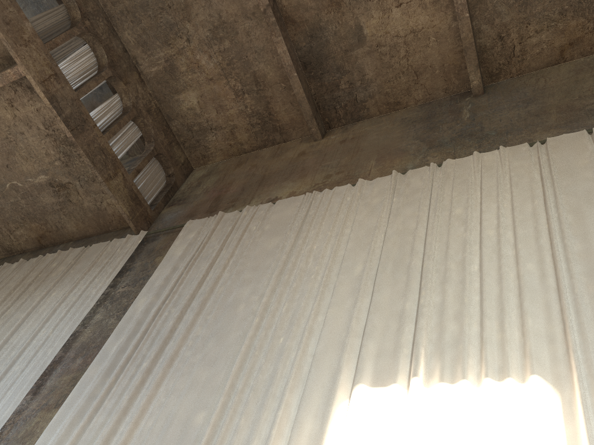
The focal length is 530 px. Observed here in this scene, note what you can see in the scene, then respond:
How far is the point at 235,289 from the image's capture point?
294 inches

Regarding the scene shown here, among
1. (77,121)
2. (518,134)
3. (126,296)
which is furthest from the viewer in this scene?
(77,121)

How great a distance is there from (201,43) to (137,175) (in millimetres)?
2928

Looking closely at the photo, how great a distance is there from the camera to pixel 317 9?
403 inches

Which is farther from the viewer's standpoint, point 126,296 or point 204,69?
point 204,69

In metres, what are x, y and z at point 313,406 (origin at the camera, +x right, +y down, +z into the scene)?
(0.17, 1.82, 5.06)

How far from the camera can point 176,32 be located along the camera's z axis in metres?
11.2

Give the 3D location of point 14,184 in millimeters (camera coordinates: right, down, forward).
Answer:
(-6095, -805, 11622)

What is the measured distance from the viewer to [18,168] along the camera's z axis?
37.1 feet

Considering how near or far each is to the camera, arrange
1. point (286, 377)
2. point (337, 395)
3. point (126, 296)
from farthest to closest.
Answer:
1. point (126, 296)
2. point (286, 377)
3. point (337, 395)

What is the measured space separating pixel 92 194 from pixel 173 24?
378cm

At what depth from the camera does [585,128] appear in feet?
25.2

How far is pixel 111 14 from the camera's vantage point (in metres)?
11.3

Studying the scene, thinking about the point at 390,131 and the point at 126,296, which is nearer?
the point at 126,296

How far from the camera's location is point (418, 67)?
10.4 metres

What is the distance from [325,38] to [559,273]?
6877 mm

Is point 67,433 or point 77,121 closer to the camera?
point 67,433

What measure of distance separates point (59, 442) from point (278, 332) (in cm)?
299

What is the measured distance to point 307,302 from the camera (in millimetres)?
6556

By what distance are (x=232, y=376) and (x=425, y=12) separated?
7.31m

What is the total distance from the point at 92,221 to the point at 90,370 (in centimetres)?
521

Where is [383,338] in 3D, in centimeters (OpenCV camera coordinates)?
(92, 123, 549)

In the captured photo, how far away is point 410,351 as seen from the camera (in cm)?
524
